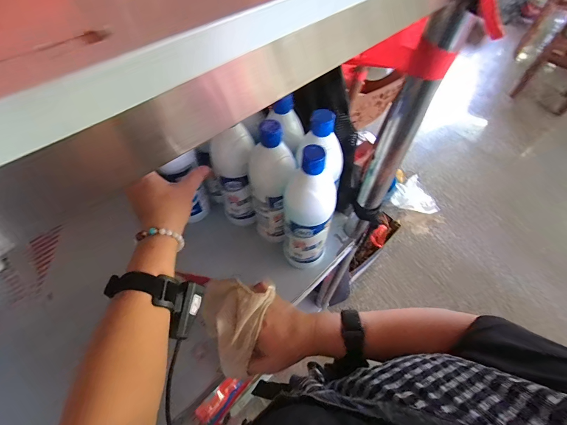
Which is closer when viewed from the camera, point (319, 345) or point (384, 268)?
point (319, 345)

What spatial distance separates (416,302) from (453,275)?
0.324 metres

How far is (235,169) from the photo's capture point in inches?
16.60

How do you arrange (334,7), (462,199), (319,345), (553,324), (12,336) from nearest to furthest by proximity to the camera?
(334,7) → (319,345) → (12,336) → (553,324) → (462,199)

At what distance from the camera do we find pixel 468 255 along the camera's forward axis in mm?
1760

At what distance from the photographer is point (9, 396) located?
416mm

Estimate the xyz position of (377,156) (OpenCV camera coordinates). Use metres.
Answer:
(0.123, -0.073, 0.385)

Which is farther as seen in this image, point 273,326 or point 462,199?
point 462,199

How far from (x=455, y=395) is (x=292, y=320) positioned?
0.196m

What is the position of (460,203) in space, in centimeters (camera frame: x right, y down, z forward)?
(128.8, -6.6, 214.3)

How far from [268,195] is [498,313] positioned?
1782 mm

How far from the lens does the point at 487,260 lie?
1.752 m

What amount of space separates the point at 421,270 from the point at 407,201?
1.664ft

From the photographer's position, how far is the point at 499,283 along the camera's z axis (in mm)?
1630

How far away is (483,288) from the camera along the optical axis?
1.626 metres

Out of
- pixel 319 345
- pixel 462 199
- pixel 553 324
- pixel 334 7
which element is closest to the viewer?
pixel 334 7

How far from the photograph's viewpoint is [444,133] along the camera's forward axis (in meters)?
2.485

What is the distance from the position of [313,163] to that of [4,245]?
1.702 feet

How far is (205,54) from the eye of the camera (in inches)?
3.70

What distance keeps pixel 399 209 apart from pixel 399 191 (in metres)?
0.123

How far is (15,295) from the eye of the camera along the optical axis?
18.35 inches

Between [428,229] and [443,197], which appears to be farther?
[443,197]

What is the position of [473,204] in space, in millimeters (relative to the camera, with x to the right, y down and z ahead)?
(1370, -60, 2122)
